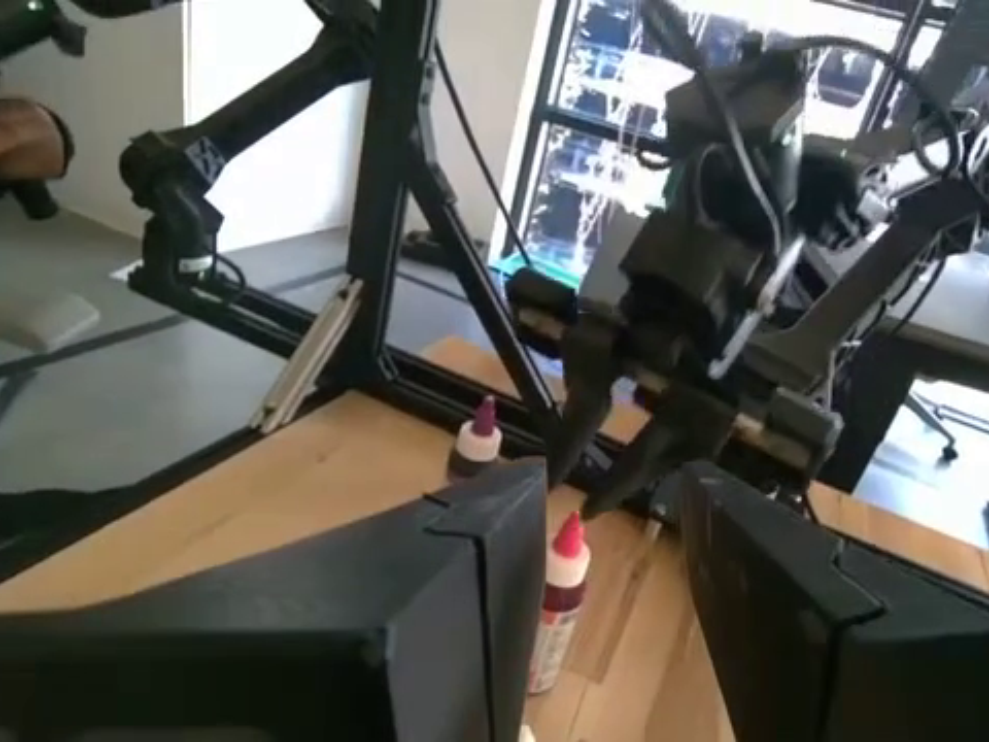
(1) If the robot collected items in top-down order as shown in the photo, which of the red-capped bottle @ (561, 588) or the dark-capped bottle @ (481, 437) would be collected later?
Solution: the red-capped bottle
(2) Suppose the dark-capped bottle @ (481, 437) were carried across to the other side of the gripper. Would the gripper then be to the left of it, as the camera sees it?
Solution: yes
